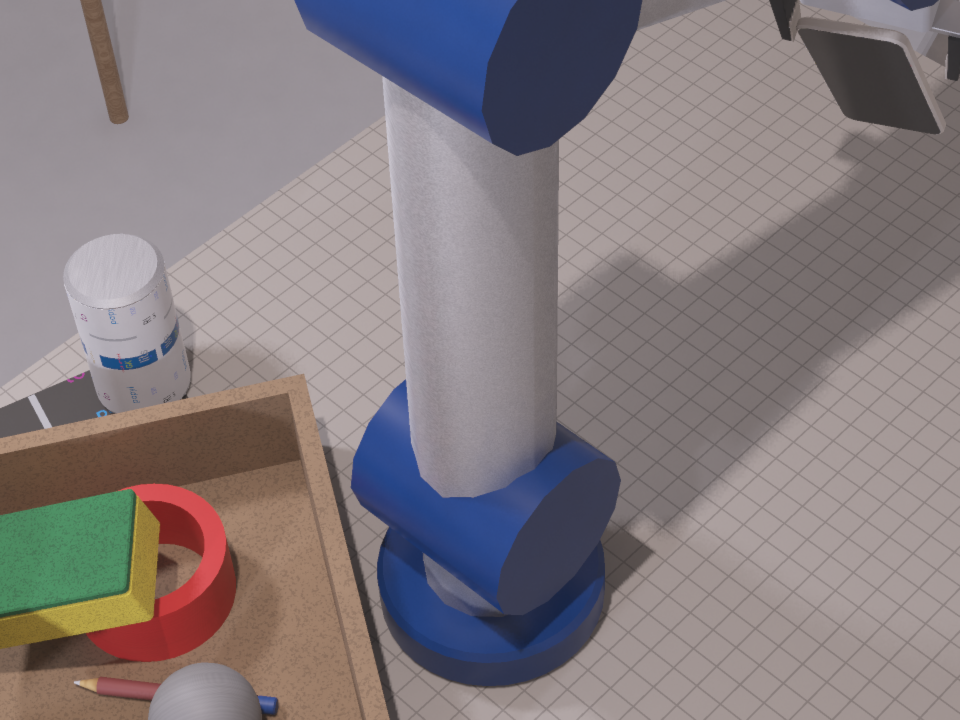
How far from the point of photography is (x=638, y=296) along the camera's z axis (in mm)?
1427

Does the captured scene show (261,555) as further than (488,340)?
Yes

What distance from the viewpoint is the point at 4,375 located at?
8.492 feet

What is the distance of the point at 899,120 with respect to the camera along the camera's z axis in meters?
1.38

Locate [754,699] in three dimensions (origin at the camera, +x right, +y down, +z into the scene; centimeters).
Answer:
(16.7, 20.6, 121.3)

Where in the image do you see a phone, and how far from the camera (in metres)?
[872, 74], 1.310 metres

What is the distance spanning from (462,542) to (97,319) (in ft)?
1.03

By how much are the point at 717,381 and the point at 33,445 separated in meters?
0.46

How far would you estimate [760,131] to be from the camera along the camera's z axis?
1.53 m

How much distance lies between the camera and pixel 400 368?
1393mm

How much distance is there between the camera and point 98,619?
1185 millimetres

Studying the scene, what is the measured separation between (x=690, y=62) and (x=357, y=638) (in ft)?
2.05

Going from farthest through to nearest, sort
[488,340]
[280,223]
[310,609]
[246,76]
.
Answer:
[246,76] → [280,223] → [310,609] → [488,340]

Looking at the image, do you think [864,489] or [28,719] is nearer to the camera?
[28,719]

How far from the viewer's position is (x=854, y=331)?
139.8 centimetres

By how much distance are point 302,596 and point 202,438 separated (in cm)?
12.4

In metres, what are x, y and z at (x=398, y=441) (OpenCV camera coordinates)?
(-0.047, 0.047, 1.151)

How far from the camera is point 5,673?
124.3 cm
